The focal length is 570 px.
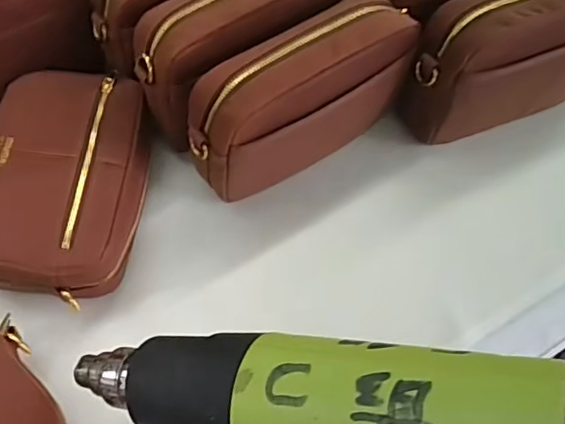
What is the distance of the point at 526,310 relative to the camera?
0.457 meters

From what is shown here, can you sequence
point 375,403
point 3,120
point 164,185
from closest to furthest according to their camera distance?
point 375,403 → point 3,120 → point 164,185

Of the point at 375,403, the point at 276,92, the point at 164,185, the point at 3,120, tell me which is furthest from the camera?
the point at 164,185

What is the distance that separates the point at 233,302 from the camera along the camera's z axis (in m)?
0.451

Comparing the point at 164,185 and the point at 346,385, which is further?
the point at 164,185

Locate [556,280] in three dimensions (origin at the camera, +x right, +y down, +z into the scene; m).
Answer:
(0.213, 0.055, 0.469)

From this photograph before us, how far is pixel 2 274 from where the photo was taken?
38.5 cm

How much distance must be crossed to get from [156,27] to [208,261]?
18.6 cm

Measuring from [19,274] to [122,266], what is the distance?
0.250 ft

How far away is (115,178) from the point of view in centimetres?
43.1

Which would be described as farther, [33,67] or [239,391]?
[33,67]

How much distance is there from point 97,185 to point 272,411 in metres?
0.251

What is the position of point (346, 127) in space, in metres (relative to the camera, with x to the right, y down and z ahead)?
(0.052, -0.070, 0.484)

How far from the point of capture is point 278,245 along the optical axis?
0.484m

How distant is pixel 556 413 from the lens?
0.663ft

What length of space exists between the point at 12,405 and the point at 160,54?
269 millimetres

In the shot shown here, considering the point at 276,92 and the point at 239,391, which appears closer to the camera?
the point at 239,391

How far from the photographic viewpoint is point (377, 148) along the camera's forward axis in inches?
20.44

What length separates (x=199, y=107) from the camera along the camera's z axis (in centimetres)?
40.8

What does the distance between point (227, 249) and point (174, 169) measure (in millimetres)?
88

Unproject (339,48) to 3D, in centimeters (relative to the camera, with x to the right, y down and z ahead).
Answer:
(4.0, -11.6, 41.8)

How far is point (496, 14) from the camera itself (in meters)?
0.441

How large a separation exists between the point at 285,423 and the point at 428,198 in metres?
0.316
